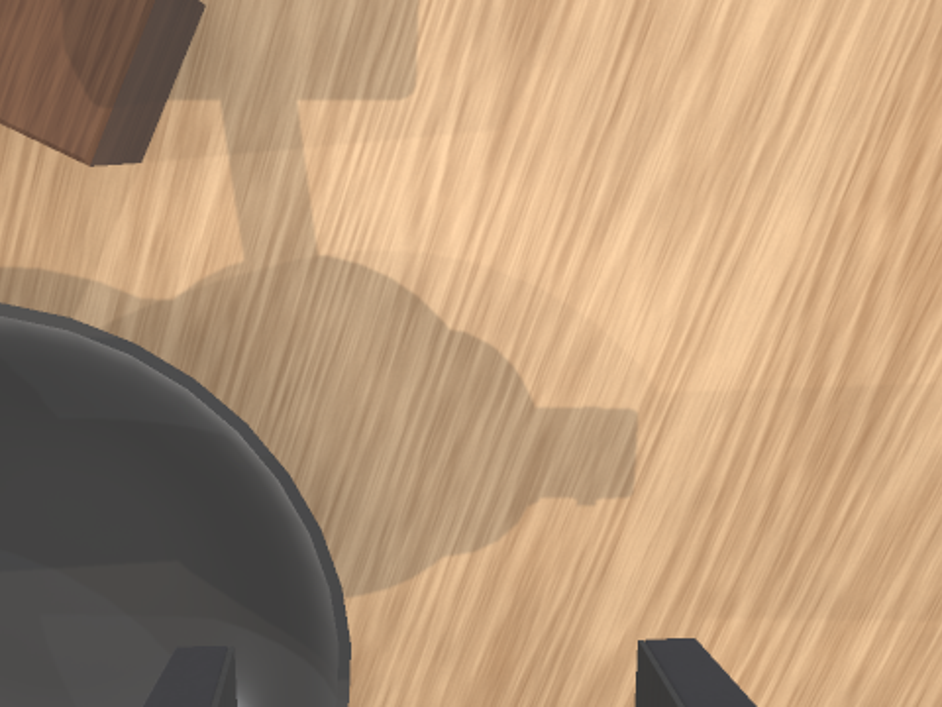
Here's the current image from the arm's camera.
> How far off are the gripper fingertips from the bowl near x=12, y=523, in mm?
156 millimetres
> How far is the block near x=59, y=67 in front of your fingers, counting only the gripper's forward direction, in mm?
65 millimetres
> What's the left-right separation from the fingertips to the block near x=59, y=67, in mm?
74 millimetres left
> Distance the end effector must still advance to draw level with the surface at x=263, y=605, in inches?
4 inches
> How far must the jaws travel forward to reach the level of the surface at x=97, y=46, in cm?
6 centimetres
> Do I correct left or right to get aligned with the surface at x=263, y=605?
Left
